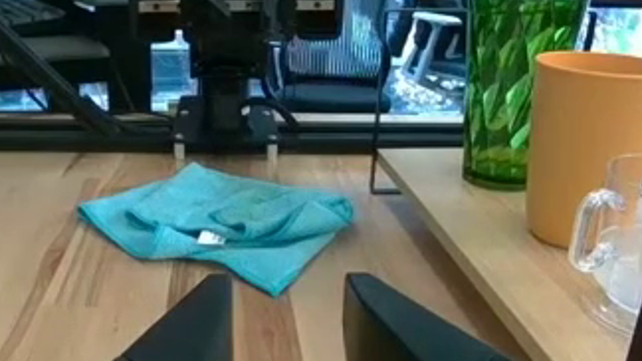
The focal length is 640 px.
Straight-line distance, the surface at column 427, row 260 to the surface at column 476, row 34: 18.8 centimetres.
The surface at column 476, row 34 appears at a camera distance of 54.7 centimetres.
The Euclidean distance from the surface at column 173, row 350 to the surface at column 430, row 205 measures 47.0 centimetres.
Between the surface at column 246, row 161 and the surface at column 430, row 205, the greater distance from the camera belongs to the surface at column 246, row 161.
The estimated depth of the surface at column 316, row 193 from the camera is 59.2 centimetres.
The image puts the surface at column 427, row 260 at a depth of 53.6 centimetres.
